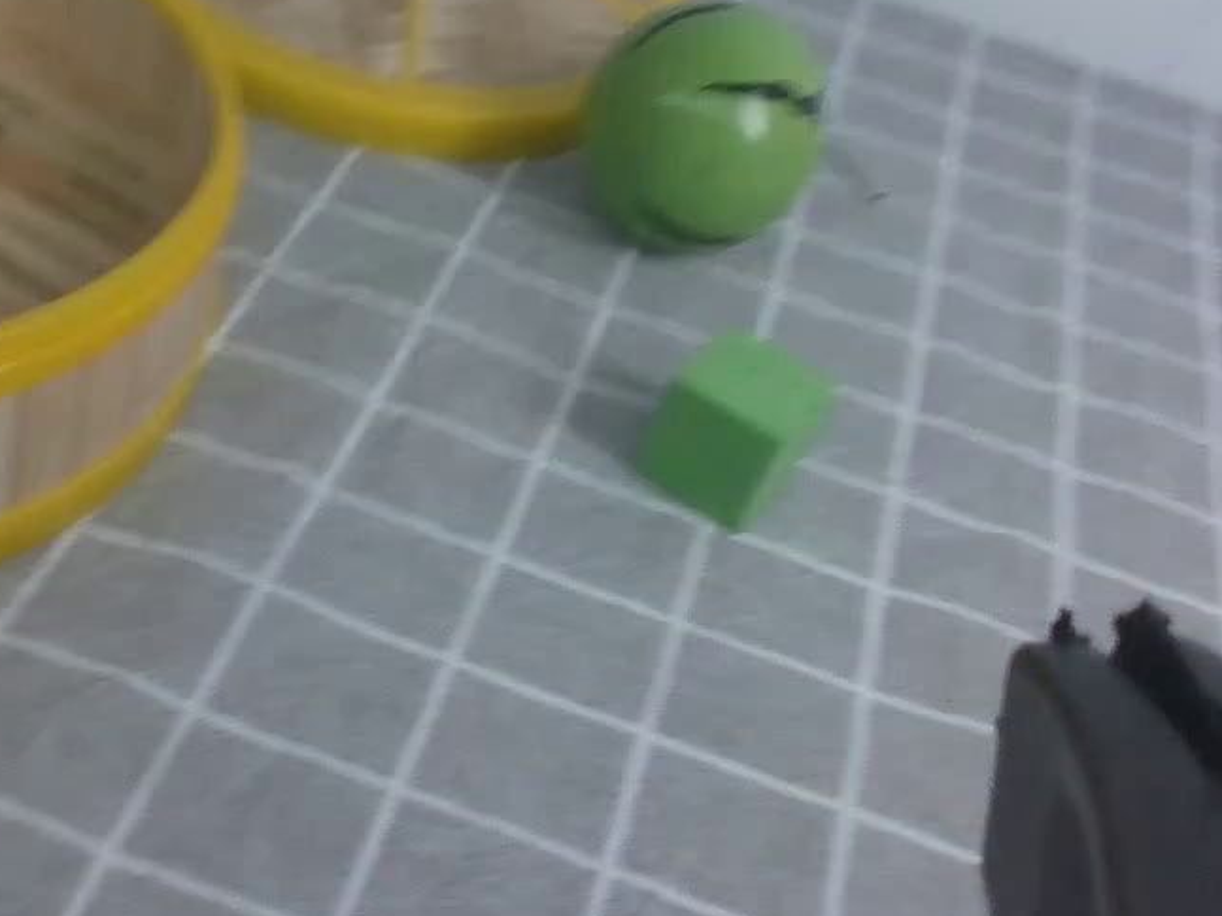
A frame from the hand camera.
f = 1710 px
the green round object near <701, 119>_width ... 71 mm
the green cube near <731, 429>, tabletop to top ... 36 mm
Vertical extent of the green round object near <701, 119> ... 80 mm
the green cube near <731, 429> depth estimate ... 449 mm
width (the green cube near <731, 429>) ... 38 mm
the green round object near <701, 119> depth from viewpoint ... 517 mm
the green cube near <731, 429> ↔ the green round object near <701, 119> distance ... 113 mm
